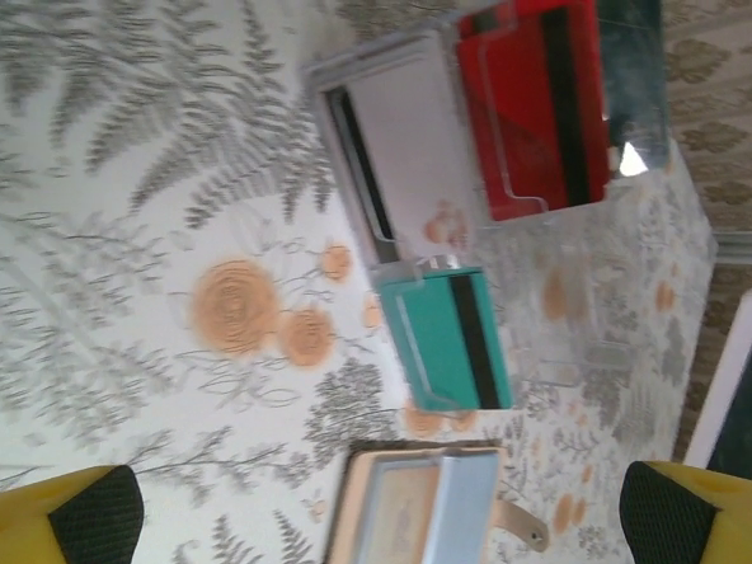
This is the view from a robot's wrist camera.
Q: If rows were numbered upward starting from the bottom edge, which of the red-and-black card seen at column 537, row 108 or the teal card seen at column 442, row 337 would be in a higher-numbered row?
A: The red-and-black card.
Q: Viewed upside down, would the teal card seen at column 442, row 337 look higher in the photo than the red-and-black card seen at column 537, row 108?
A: Yes.
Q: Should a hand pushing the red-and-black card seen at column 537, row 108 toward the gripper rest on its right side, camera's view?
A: Yes.
